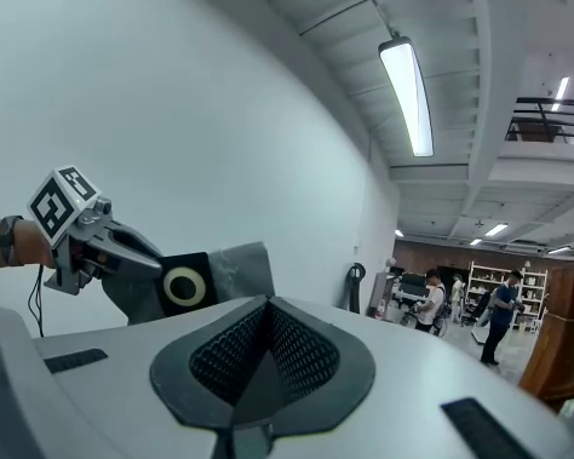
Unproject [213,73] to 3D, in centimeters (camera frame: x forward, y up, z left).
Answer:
(54.7, 63.2, 29.0)

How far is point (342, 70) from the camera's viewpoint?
1121 mm

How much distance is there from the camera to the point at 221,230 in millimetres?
715

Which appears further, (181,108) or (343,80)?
(343,80)

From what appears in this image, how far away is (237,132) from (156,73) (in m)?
0.39

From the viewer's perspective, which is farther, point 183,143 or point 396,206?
point 396,206

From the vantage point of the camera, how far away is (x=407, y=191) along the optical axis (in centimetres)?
325.2

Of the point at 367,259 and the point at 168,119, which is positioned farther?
the point at 367,259

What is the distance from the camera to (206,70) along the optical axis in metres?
0.52

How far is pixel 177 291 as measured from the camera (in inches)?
8.99

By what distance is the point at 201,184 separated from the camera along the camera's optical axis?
0.62 meters

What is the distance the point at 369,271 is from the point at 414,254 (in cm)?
502.9

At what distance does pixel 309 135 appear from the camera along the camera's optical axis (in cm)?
103.0

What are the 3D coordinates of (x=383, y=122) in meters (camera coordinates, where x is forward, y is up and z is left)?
(1.619, 1.082, -1.036)

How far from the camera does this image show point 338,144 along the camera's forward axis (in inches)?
51.07

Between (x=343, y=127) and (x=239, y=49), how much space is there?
1.01 m

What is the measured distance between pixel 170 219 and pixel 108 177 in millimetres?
246
